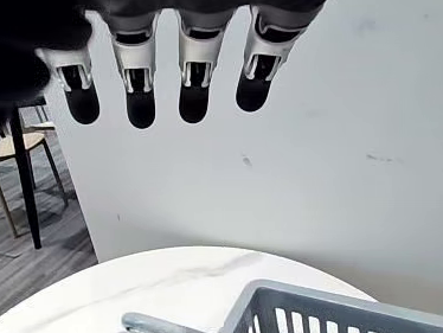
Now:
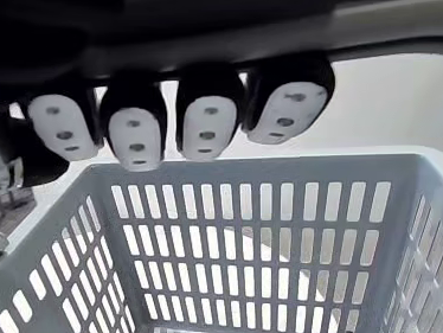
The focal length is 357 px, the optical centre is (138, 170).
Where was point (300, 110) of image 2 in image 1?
moved
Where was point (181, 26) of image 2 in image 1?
moved
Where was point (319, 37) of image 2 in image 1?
moved
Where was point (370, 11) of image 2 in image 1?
moved
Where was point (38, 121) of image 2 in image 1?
moved
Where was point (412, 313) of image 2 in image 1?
out of view
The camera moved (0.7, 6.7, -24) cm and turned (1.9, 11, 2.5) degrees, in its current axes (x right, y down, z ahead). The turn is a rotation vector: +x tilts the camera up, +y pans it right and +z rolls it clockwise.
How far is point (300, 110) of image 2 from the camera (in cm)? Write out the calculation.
Same point in image 1: it moved, so can't triangulate
Depth ≈ 7.7 cm
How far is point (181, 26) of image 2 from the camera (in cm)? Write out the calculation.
Same point in image 1: it moved, so can't triangulate
Depth ≈ 6.4 cm
